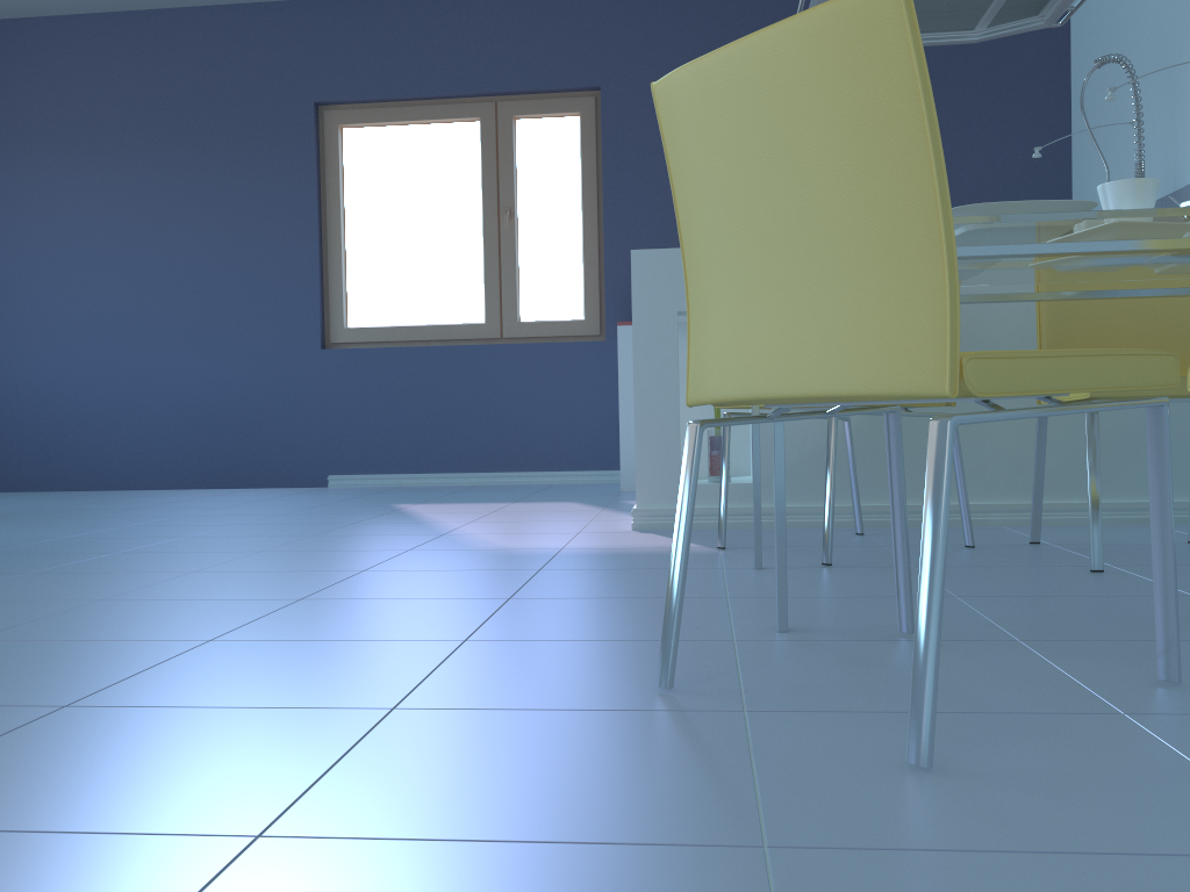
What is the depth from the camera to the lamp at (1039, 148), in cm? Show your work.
Opposite edges: (1032, 155), (1132, 119)
Physical span across the line of sight ~ 43.4 cm
Span in the image = sqrt((1132 - 1032)**2 + (155 - 119)**2) = 106 px
Focal length ~ 1030 px
Distance from the camera = focal length * physical span / span in the image = 1030 * 43.4 / 106 = 421.7 cm
